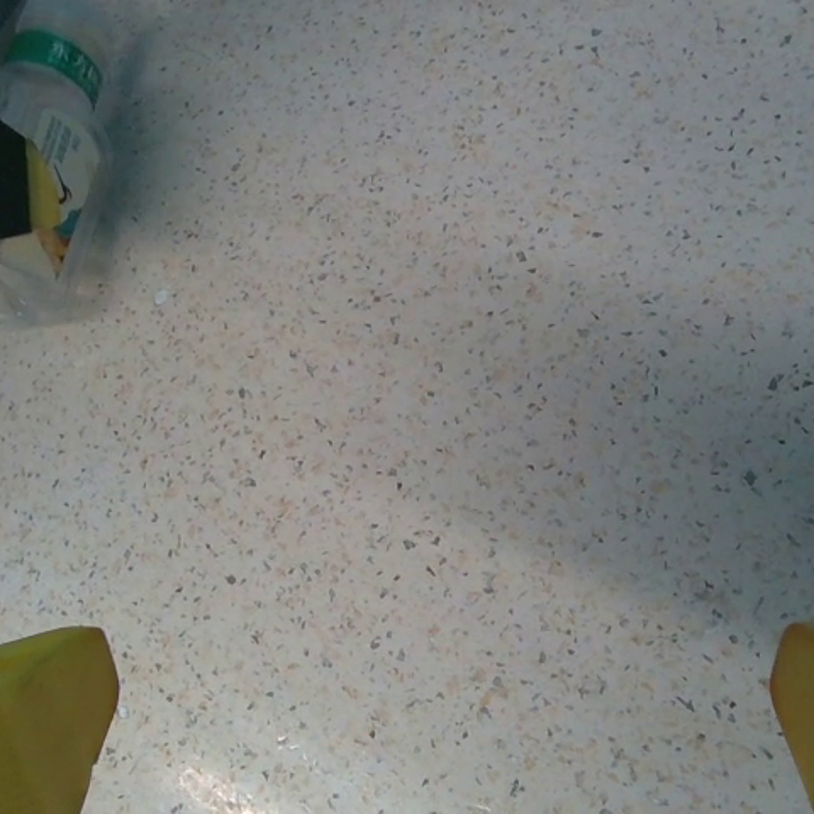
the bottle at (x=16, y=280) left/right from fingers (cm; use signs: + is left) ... 18.5
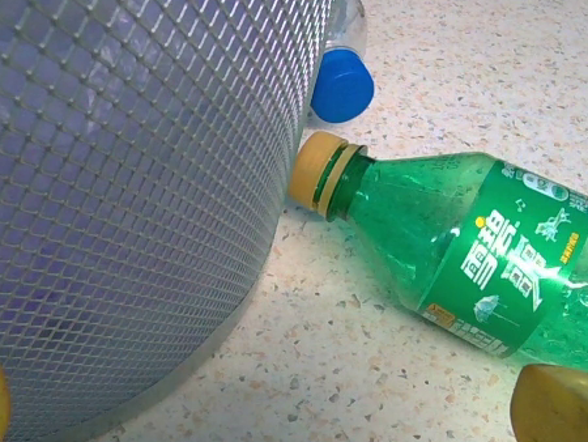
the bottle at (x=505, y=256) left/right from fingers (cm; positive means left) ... -7.3
